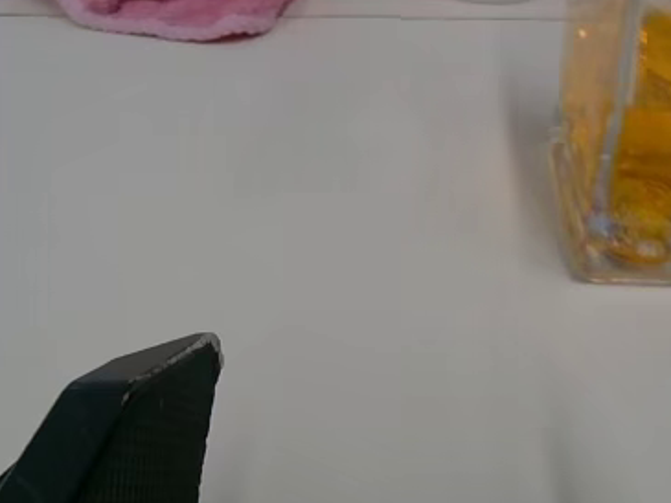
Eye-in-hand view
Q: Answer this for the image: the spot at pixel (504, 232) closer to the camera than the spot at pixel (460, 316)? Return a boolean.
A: false
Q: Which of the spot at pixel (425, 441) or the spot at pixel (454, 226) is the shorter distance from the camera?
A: I'd say the spot at pixel (425, 441).
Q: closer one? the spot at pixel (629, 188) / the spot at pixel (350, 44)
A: It's the spot at pixel (629, 188).
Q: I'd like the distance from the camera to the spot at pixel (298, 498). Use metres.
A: About 0.150 meters.
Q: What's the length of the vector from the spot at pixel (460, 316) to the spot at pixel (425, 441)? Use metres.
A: Around 0.044 meters, point to point.
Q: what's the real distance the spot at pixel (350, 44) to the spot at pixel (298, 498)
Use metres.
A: That's roughly 0.259 meters.
